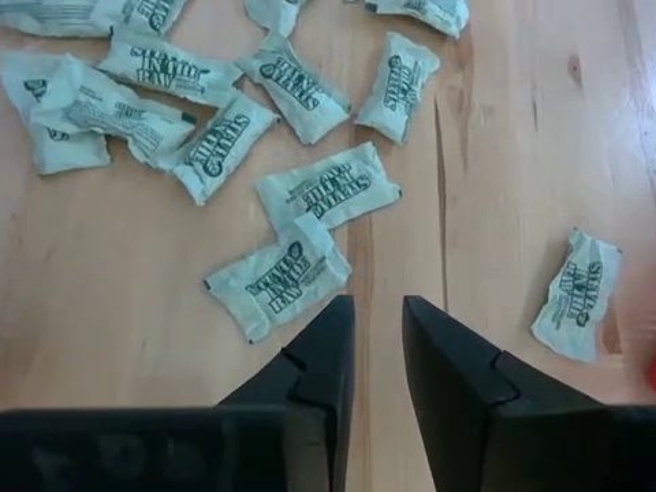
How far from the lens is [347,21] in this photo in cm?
22.6

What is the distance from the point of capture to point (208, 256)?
18.6 cm

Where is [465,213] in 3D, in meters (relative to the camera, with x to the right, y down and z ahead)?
(0.065, -0.015, 0.207)

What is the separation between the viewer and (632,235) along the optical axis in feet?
0.713

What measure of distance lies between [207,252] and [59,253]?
0.184 ft

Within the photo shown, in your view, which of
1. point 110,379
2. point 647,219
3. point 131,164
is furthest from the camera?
point 647,219

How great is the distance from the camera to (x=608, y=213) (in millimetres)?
219

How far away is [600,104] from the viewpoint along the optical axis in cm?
23.6

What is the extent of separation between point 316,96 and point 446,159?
6.9cm

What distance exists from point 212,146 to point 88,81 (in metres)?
0.058

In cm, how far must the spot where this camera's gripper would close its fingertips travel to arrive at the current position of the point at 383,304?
8.3

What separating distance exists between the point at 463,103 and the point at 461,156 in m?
0.030

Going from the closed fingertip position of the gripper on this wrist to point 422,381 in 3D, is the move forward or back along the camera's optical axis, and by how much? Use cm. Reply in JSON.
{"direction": "back", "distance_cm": 2.0}

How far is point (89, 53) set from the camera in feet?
0.656

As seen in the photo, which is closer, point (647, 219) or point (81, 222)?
point (81, 222)

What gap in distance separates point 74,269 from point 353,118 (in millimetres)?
136

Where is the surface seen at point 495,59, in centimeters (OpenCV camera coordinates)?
(9.0, -10.0, 23.4)

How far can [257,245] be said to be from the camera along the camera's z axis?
0.622ft

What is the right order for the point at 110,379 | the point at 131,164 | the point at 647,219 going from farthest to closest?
the point at 647,219
the point at 131,164
the point at 110,379

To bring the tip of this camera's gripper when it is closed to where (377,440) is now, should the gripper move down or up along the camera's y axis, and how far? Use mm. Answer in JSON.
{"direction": "down", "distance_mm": 59}

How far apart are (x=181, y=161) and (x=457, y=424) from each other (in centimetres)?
15.3

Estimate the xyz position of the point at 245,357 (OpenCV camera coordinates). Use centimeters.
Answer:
(-3.2, 4.4, 17.7)

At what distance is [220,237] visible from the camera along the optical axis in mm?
188

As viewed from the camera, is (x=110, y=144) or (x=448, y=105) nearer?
(x=110, y=144)

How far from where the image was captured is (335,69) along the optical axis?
21.8cm

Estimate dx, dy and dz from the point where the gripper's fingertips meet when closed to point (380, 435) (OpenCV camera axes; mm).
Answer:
(6, 57, 68)
